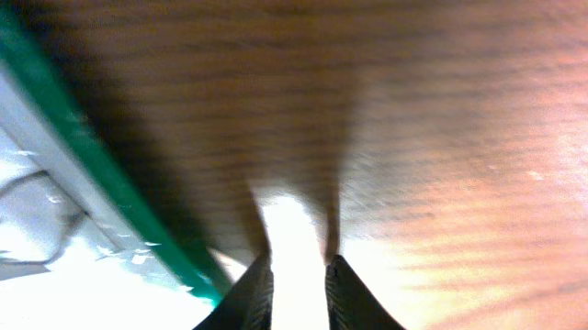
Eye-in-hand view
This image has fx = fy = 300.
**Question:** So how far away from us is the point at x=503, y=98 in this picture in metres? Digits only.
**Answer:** 0.070

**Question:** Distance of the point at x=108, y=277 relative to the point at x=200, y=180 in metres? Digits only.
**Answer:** 0.032

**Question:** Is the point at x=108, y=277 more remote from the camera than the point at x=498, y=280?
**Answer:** Nope.

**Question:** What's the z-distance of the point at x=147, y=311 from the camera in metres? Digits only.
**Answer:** 0.081

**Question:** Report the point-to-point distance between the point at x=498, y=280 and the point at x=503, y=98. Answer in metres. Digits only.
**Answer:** 0.075

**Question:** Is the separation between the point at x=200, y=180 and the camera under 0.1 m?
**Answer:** Yep.

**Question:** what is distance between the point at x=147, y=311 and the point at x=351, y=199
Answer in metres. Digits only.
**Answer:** 0.064

